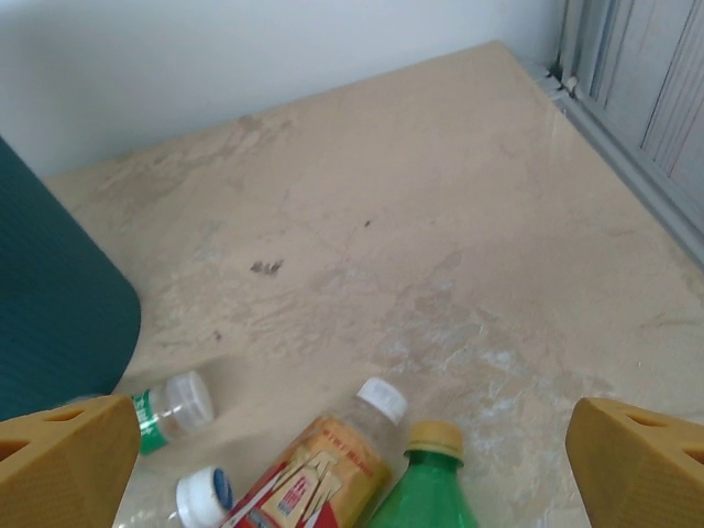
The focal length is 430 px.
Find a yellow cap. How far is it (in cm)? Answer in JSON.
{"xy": [438, 437], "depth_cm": 23.2}
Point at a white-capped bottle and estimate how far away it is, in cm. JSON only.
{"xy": [174, 407], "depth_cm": 28.7}
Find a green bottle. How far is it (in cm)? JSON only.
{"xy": [426, 497], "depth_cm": 21.1}
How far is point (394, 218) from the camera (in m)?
0.396
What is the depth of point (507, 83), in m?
0.484
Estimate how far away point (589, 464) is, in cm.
8.6
